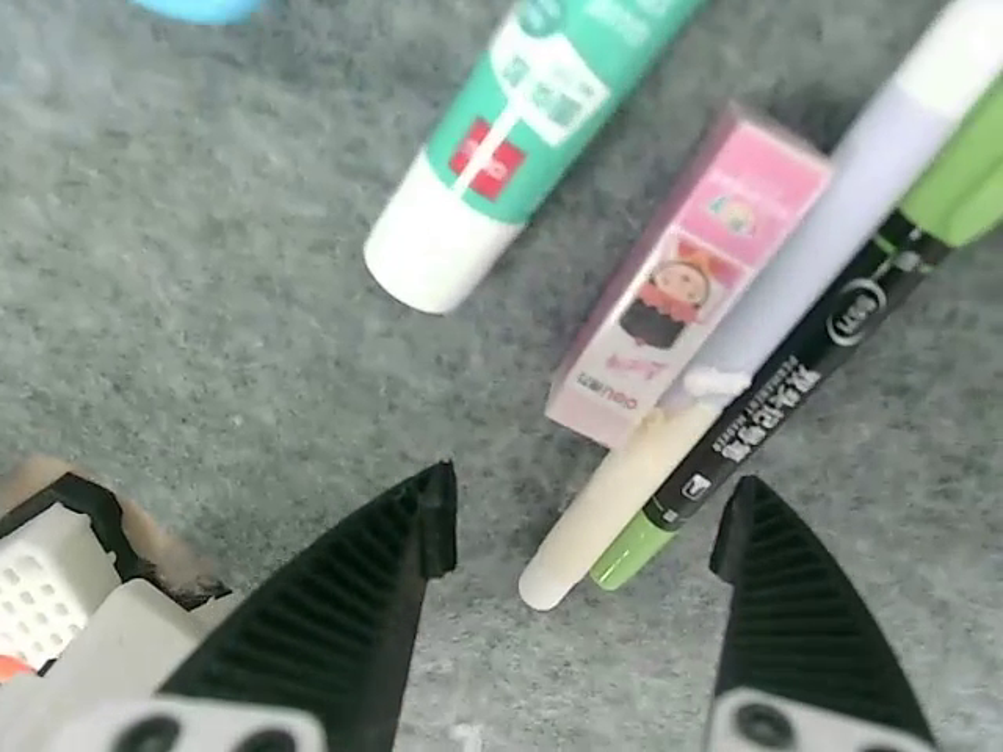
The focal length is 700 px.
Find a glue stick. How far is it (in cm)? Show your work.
Pixel: (517, 141)
Opposite edges: (466, 82), (568, 165)
Size in pixels = sqrt((568 - 466)^2 + (165 - 82)^2) = 132 px
True size ≈ 1.9 cm
Distance from the camera = focal length * true size / size in pixels = 700 * 1.9 / 132 = 10.1 cm
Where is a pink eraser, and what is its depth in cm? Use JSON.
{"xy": [690, 300], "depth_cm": 11.6}
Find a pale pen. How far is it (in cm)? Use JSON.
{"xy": [751, 345], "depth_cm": 12.3}
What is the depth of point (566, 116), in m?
0.100
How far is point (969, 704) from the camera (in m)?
0.176
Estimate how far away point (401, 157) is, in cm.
12.6
